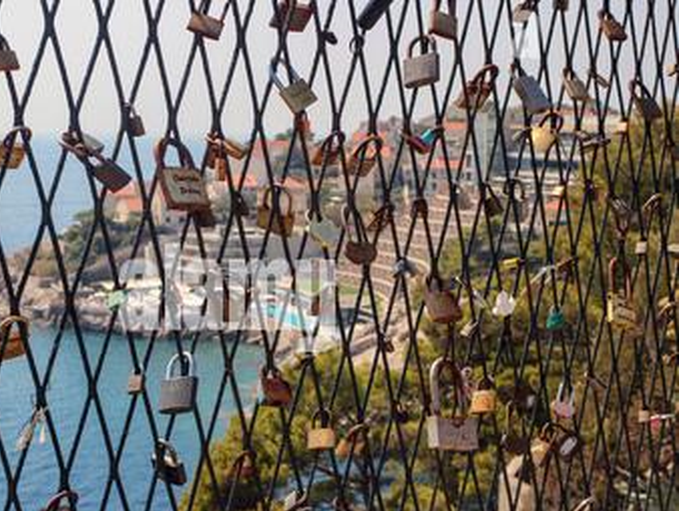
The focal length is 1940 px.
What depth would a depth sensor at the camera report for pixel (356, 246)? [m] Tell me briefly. Pixel (356, 246) has a depth from the camera of 1.66 m.
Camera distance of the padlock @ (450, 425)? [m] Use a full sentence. The photo places the padlock @ (450, 425) at a depth of 1.71 m.
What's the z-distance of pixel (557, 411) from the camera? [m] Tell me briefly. From the lens, pixel (557, 411) is about 1.85 m away.
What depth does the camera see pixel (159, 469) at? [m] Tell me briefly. The camera is separated from pixel (159, 469) by 1.58 m.
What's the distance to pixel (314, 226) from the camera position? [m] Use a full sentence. Seen from the camera, pixel (314, 226) lies at a depth of 1.63 m.
